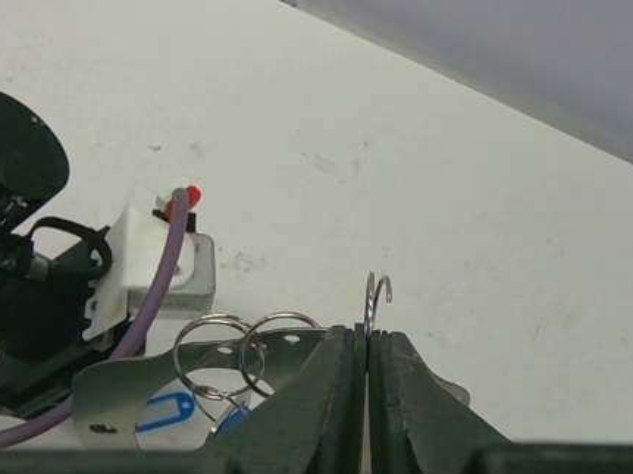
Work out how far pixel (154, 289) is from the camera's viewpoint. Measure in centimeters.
32.0 cm.

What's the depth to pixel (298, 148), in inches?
25.5 in.

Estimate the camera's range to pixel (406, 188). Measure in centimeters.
63.6 cm.

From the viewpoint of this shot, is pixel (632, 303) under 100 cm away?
Yes.

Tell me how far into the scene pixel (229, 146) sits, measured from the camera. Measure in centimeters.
63.6 cm.

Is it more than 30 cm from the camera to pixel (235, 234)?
Yes.

